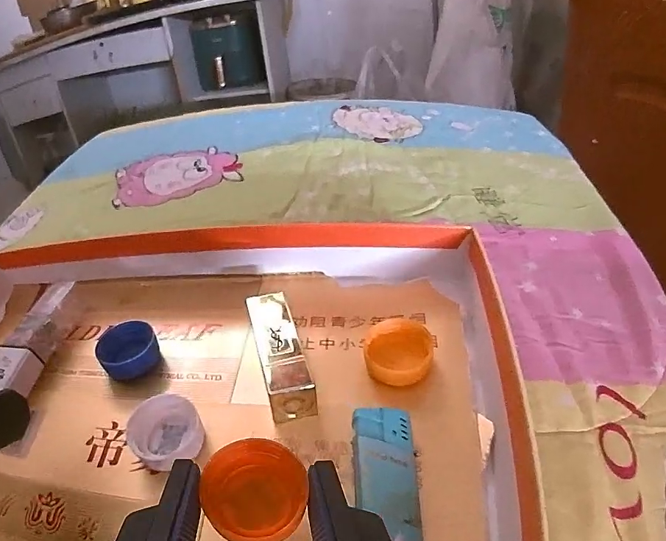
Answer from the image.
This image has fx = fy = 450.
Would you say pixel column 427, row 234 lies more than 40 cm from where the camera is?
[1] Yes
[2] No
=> 2
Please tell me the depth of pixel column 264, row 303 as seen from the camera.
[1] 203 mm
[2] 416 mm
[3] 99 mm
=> 1
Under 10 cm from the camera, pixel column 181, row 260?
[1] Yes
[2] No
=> 2
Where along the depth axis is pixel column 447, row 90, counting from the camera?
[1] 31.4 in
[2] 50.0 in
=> 2
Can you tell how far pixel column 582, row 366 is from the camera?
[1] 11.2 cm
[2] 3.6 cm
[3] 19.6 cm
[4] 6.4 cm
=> 3
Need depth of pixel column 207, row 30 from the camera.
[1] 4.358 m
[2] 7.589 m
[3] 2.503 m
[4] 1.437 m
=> 4
